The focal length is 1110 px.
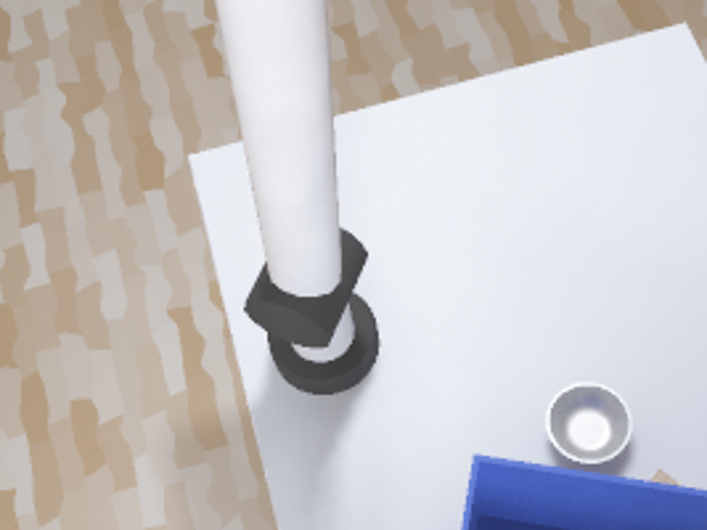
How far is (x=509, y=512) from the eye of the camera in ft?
3.29

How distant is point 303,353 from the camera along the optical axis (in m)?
1.08

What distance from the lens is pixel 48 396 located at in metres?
1.84

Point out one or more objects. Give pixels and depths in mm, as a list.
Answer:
- bowl (589, 422): 1060 mm

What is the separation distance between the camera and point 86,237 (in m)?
1.98

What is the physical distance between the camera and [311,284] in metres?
0.93
